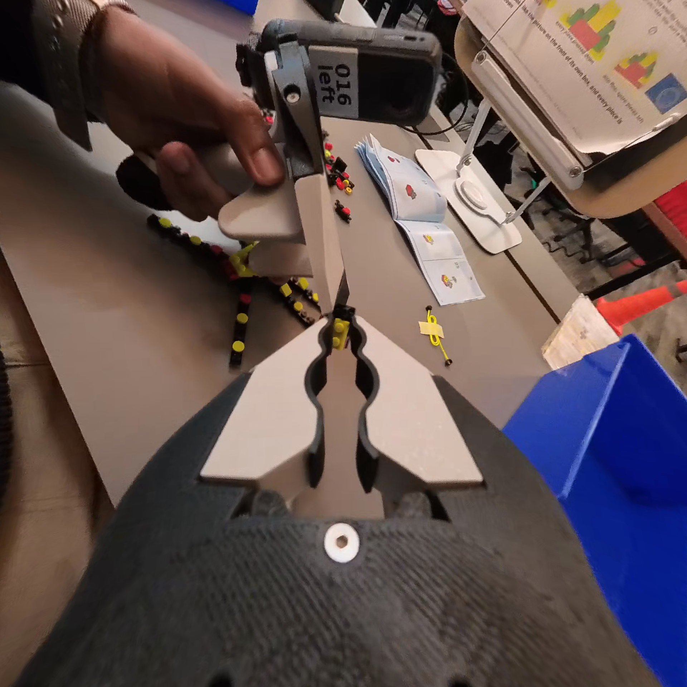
What is the depth value of the spot at pixel <4, 684>, in millimeters? Answer in JSON.
Answer: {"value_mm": 126}
Need depth of the spot at pixel <646, 236> from the camera. In millimeters, please. Answer in JSON.
Answer: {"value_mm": 1290}
How far away does the spot at pixel <208, 420> sit from the point where this was shot, in millimeters? Answer in JSON.
Answer: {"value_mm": 78}
Could you estimate how far the spot at pixel <674, 284> is from the camera, in millimeters? Answer in JSON.
Answer: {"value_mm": 2268}
Depth to the spot at pixel <524, 15>, please. In millimeters, please. Answer in JSON.
Answer: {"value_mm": 346}
Judging by depth only, is the spot at pixel <225, 342> nearer to the viewer than the spot at pixel <443, 277>? Answer in JSON.
Answer: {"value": true}
